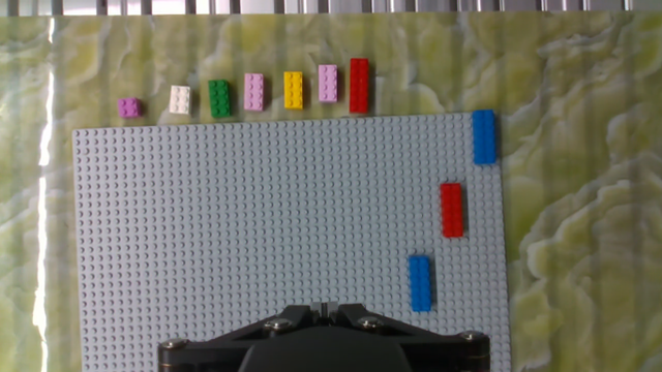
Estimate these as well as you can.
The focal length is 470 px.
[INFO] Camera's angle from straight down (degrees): 1
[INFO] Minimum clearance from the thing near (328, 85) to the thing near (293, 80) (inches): 0.6
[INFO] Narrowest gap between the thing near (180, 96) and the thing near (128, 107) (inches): 1.1
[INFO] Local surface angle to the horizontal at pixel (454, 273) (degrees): 1
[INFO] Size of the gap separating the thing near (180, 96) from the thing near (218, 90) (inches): 0.6
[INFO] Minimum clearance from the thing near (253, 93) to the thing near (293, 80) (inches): 0.7
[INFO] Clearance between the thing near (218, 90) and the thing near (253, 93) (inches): 0.5
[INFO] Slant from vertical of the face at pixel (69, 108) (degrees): 90
